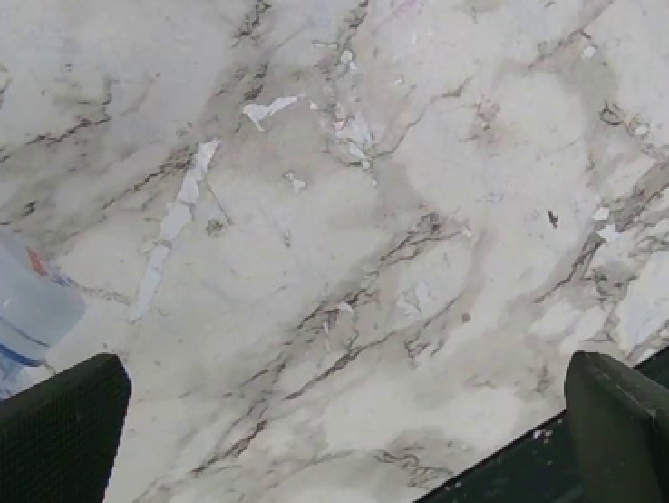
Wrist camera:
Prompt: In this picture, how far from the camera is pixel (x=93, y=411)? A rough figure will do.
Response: 13 centimeters.

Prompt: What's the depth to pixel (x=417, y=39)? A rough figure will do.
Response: 26 centimeters.

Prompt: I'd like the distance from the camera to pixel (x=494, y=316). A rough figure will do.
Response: 31 centimeters.

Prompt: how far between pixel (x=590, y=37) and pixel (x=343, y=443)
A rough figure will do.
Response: 18 centimeters.

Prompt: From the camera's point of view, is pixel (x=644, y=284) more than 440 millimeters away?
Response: No.

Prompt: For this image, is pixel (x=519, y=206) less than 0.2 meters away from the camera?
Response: No.

